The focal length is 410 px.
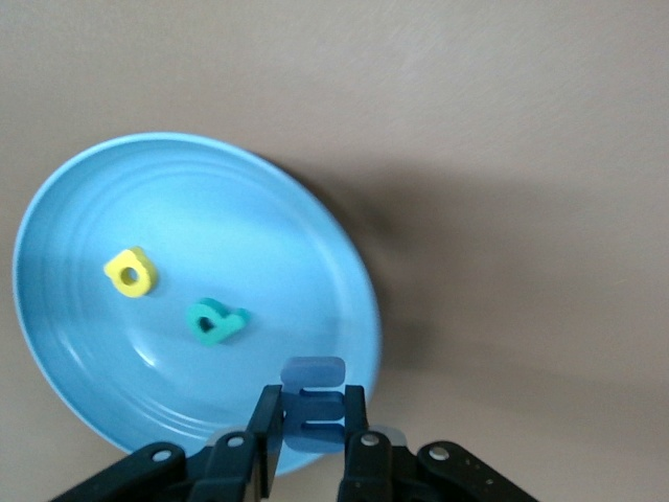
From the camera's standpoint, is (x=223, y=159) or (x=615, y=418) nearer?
(x=223, y=159)

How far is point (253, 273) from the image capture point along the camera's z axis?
0.714ft

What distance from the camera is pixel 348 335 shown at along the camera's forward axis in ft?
0.700

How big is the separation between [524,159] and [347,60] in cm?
9.3

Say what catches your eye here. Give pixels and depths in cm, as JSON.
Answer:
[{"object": "blue plate", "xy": [200, 220], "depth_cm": 21.3}]

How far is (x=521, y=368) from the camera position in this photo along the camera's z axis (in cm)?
21.8

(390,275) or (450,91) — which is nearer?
(450,91)

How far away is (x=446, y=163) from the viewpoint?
19.2 centimetres

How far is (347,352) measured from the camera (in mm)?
215

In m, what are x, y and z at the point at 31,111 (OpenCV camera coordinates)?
(-0.162, -0.076, 0.213)

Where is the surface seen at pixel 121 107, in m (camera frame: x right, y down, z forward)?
(-0.110, -0.076, 0.205)

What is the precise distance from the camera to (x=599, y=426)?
0.222 meters

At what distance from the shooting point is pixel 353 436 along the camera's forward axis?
4.72 inches

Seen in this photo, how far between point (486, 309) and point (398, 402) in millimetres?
75

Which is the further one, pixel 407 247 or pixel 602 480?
pixel 602 480

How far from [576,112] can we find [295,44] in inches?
5.12

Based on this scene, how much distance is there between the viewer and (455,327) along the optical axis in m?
0.216

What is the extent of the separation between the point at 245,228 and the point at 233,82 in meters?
0.071
